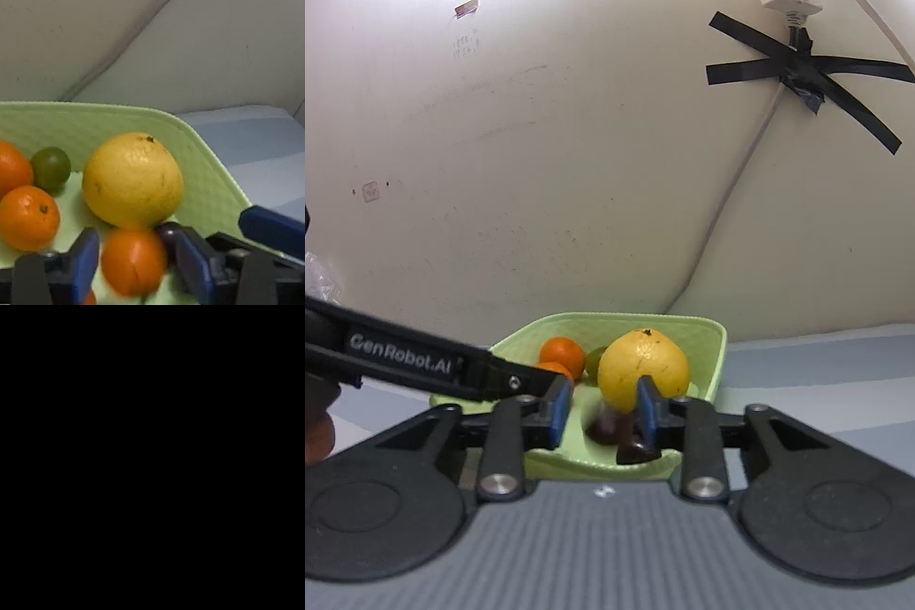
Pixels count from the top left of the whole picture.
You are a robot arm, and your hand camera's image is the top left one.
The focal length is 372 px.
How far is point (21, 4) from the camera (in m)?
0.240
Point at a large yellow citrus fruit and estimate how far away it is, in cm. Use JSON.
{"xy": [133, 179], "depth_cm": 22.3}
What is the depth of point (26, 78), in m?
0.286
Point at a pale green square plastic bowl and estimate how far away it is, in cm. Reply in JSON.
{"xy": [205, 151], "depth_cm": 27.0}
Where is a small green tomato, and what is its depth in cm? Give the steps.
Position in the image: (51, 168)
Edge pixels: (31, 157), (68, 179)
Span in pixels = √((68 - 31)² + (179 - 157)²) = 43 px
Real span ≈ 2.9 cm
Depth = focal length × real span / span in pixels = 372 × 2.9 / 43 = 25.1 cm
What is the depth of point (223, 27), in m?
0.360
